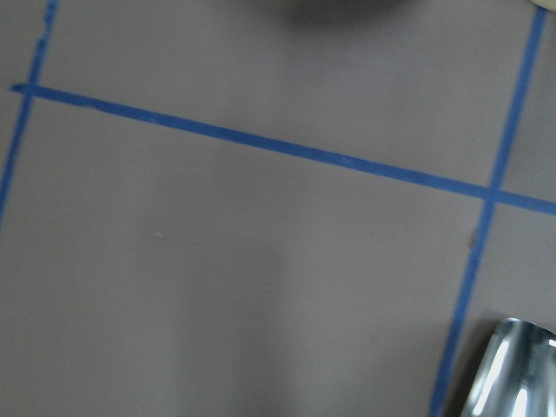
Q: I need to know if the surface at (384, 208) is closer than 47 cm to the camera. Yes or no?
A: Yes.
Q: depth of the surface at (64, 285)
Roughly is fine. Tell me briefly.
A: About 34 cm.
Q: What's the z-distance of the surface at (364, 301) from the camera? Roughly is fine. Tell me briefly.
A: Estimated at 33 cm.
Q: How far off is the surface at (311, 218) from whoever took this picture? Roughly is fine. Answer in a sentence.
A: It's 33 cm away.
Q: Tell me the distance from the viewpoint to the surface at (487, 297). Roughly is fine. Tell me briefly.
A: Maybe 33 cm.
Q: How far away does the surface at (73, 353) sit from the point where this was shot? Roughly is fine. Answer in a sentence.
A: The camera is 34 cm from the surface at (73, 353).
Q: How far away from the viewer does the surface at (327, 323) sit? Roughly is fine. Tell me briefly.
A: 33 cm or so.
